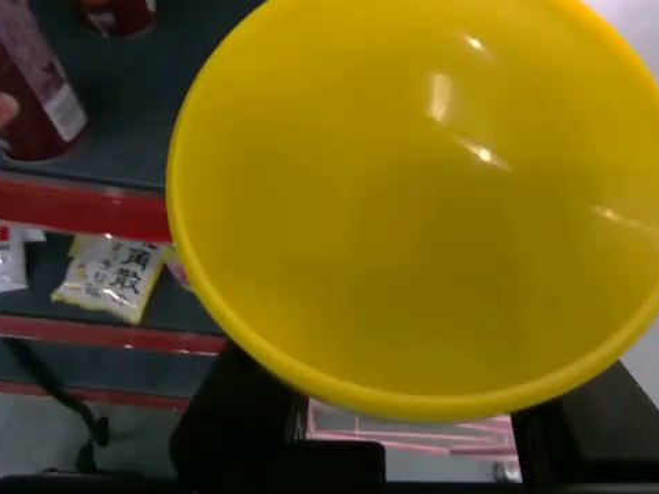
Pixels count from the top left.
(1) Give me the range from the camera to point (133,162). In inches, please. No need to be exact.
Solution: 13 in
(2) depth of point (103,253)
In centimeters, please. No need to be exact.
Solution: 72 cm
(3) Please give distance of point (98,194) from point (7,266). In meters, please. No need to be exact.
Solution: 0.49 m
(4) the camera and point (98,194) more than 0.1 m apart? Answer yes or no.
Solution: yes
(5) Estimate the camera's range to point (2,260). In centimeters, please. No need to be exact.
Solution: 71 cm
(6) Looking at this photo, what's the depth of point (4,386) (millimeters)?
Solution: 1079 mm
